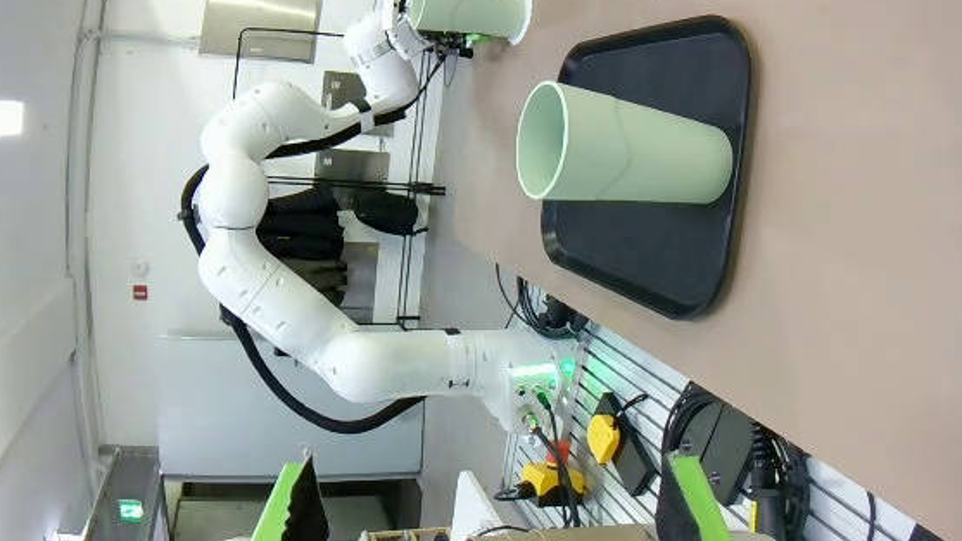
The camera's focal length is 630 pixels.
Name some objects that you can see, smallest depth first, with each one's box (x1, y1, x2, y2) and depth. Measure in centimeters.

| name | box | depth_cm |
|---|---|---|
| light green cup | [516, 81, 732, 204] | 40.9 |
| black tray | [541, 16, 751, 320] | 54.5 |
| yellow plug | [587, 413, 622, 465] | 85.3 |
| green exit sign | [117, 500, 143, 524] | 411.8 |

